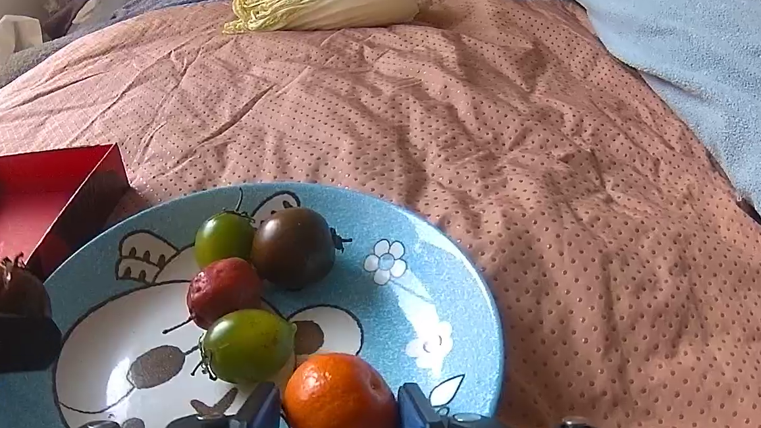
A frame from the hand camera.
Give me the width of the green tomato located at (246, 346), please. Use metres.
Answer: 0.036 m
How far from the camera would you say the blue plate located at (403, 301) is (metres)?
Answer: 0.215 m
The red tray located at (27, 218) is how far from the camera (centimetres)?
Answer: 28.1 cm
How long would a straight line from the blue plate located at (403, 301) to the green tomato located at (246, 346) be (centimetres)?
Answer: 7.3 cm
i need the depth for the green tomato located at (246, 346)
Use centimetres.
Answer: 18.1 cm
